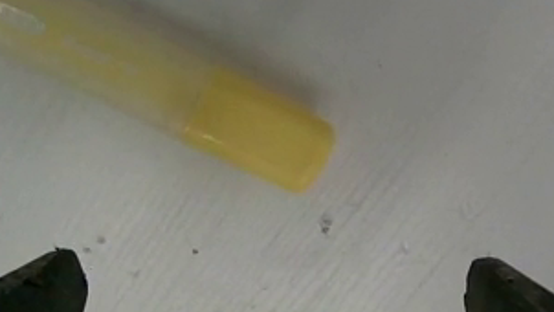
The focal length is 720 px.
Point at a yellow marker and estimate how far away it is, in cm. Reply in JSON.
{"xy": [127, 87], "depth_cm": 19.0}
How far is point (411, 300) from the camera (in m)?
0.25
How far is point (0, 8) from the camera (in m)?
0.18
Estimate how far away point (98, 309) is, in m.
0.23
